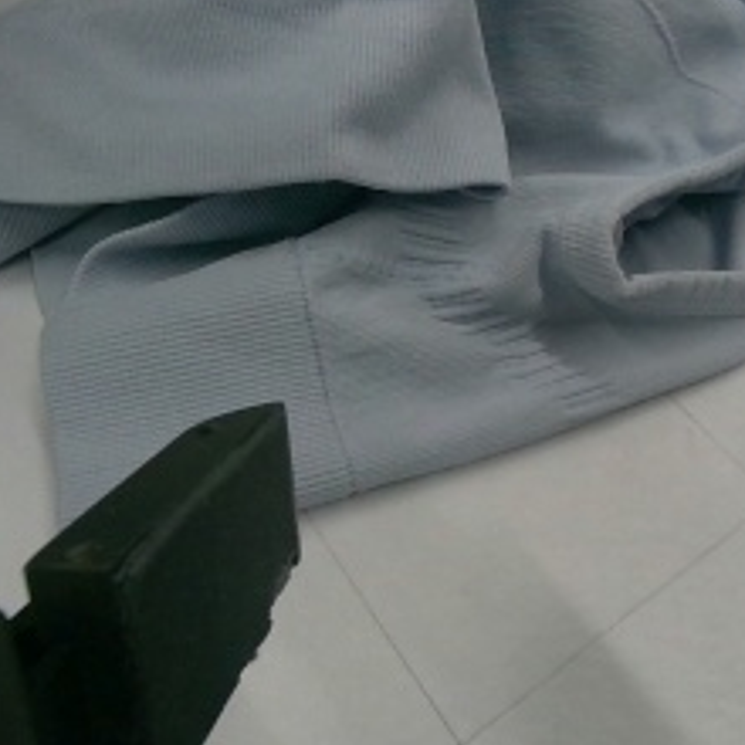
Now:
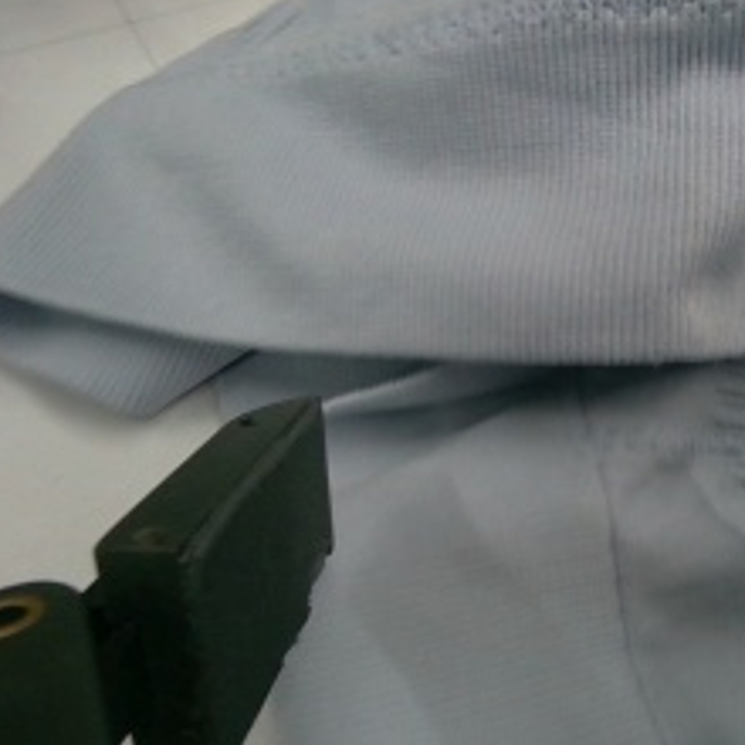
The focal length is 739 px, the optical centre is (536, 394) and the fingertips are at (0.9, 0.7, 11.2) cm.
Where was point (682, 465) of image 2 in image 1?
[370, 276]
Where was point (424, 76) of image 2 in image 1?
[169, 6]
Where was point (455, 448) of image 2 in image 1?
[203, 271]
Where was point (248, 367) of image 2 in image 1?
[58, 244]
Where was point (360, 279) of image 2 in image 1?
[125, 145]
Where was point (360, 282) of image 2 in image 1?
[125, 148]
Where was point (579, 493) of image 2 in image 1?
[284, 286]
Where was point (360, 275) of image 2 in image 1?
[125, 143]
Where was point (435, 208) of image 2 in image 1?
[179, 96]
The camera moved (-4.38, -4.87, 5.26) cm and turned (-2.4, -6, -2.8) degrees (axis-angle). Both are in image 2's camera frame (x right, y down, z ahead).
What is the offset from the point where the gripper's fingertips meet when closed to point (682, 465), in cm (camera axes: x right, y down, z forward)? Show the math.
In image 1: (370, 276)
Lens distortion: small
Without the rotation = (370, 276) rotated by (2.4, 6, 2.8) degrees = (455, 240)
Shift in x = 455 - 682 = -227 px
Pixels from centre = 455 - 536 = -81 px
Depth = (focal length * move right - pixels from centre * move ahead) / shift = (739 * (-4.38) - (-81) * 5.26) / (-227) = (-3236.82 - (-426.06)) / (-227) = -2810.76 / (-227) = 12.4 cm
Right of the camera = (x - centre x) * depth / focal length = (682 - 536) * 12.4 / 739 = 2.4 cm
Down from the camera = (y - centre y) * depth / focal length = (465 - 394) * 12.4 / 739 = 1.2 cm
From the fingertips = (right, down, depth) - fingertips = (2.4, 1.2, 12.4) - (0.9, 0.7, 11.2) = (1.5, 0.5, 1.2) cm
Is that point where the fingertips would close? maybe
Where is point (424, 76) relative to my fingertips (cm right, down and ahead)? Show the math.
In image 1: (169, 6)
Lens distortion: small
Without the rotation = (169, 6) rotated by (2.4, 6, 2.8) degrees = (273, -32)
Shift in x = 273 - 424 = -151 px
Pixels from centre = 273 - 536 = -263 px
Depth = (focal length * move right - pixels from centre * move ahead) / shift = (739 * (-4.38) - (-263) * 5.26) / (-151) = (-3236.82 - (-1383.38)) / (-151) = -1853.44 / (-151) = 12.3 cm
Right of the camera = (x - centre x) * depth / focal length = (424 - 536) * 12.3 / 739 = -1.9 cm
Down from the camera = (y - centre y) * depth / focal length = (76 - 394) * 12.3 / 739 = -5.3 cm
From the fingertips = (right, down, depth) - fingertips = (-1.9, -5.3, 12.3) - (0.9, 0.7, 11.2) = (-2.8, -6.0, 1.1) cm
Is that point where the fingertips would close? no
